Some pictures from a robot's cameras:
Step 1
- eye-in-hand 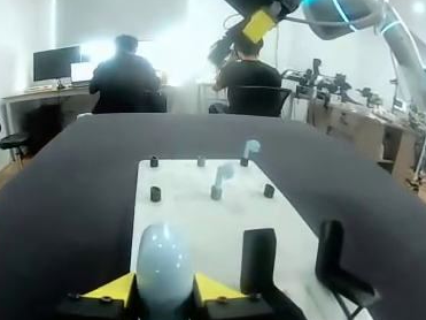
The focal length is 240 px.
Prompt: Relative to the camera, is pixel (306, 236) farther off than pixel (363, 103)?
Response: no

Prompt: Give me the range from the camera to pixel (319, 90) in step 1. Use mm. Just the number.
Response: 1972

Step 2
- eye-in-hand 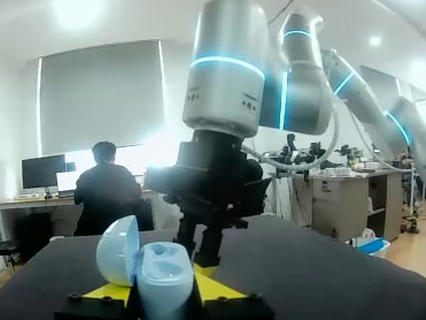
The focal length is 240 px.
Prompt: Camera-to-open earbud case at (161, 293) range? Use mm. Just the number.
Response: 83

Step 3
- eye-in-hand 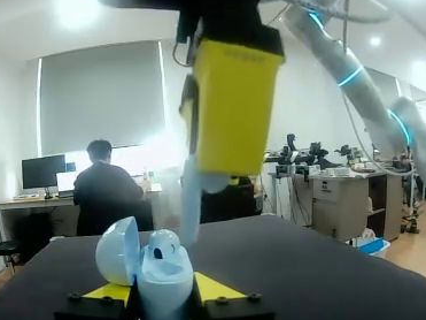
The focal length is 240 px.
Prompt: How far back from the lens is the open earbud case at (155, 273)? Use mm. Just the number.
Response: 90

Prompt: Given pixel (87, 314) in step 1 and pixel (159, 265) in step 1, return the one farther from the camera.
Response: pixel (159, 265) in step 1

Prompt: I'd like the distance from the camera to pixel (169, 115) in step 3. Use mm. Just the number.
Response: 2692

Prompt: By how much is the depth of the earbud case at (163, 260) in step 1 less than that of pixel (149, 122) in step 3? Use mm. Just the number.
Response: 2547

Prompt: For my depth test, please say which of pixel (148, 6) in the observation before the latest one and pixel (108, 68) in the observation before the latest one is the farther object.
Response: pixel (108, 68) in the observation before the latest one

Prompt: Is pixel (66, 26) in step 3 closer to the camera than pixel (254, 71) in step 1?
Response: no

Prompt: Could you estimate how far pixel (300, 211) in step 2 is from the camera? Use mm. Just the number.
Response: 2137

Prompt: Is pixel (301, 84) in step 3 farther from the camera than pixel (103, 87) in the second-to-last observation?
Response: yes

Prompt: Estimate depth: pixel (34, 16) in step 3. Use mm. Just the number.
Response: 1499

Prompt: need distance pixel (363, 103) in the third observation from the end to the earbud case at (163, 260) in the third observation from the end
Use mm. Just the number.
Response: 2913

